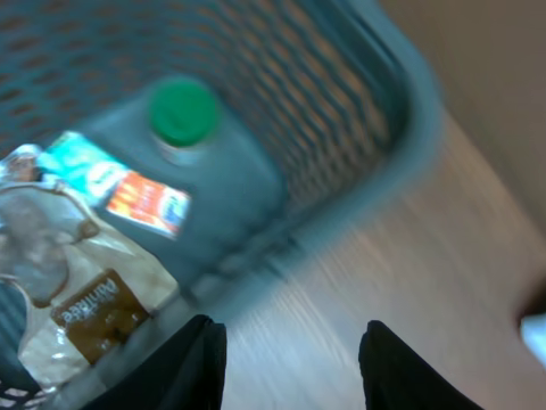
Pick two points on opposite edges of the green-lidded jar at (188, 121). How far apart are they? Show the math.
Actual size: about 6.9 cm
Edges: (149, 121), (218, 121)
Size in pixels = 218 - 149 = 69 px
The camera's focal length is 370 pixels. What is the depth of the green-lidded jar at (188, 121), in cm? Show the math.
Distance from the camera = focal length * actual size / size in pixels = 370 * 6.9 / 69 = 37.0 cm
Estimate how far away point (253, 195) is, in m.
0.461
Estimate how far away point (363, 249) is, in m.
0.517
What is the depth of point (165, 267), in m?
0.416
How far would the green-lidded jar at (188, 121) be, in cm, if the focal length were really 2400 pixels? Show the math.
Distance from the camera = focal length * actual size / size in pixels = 2400 * 6.9 / 69 = 240.0 cm
